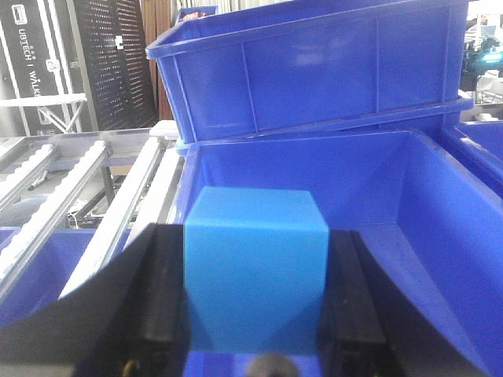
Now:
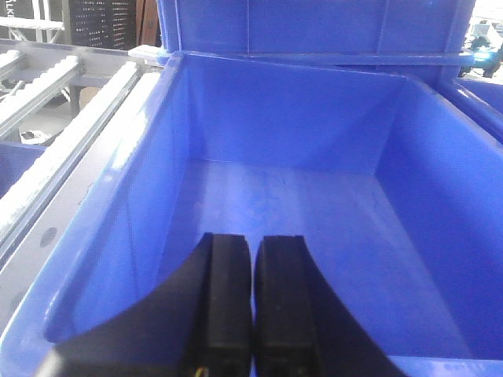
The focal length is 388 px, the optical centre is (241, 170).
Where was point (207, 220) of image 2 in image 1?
hidden
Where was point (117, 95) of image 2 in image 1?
[144, 174]
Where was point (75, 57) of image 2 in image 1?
[102, 142]
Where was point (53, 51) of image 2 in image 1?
[81, 139]
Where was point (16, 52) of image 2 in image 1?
[50, 145]
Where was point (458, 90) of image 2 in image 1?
[461, 139]
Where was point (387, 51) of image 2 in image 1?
[386, 109]
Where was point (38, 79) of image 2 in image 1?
[73, 171]
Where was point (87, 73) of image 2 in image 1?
[115, 153]
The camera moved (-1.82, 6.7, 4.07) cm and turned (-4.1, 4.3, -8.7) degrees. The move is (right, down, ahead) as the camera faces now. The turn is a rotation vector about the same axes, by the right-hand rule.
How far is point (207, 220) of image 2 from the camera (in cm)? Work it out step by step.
Same point in image 1: hidden, so can't triangulate
Depth ≈ 49.2 cm
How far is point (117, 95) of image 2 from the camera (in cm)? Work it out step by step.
Same point in image 1: (144, 174)
Lens distortion: small
Corrected for the turn = (144, 174) rotated by (4.1, -4.3, 8.7) degrees = (115, 129)
Parallax in y = 129 - 95 = 34 px
Pixels from centre = 129 - 170 = -41 px
Depth = (focal length * move down - pixels from centre * move ahead) / parallax = (388 * 6.7 - (-41) * 4.07) / 34 = (2599.6 - (-166.87)) / 34 = 2766.47 / 34 = 81.4 cm
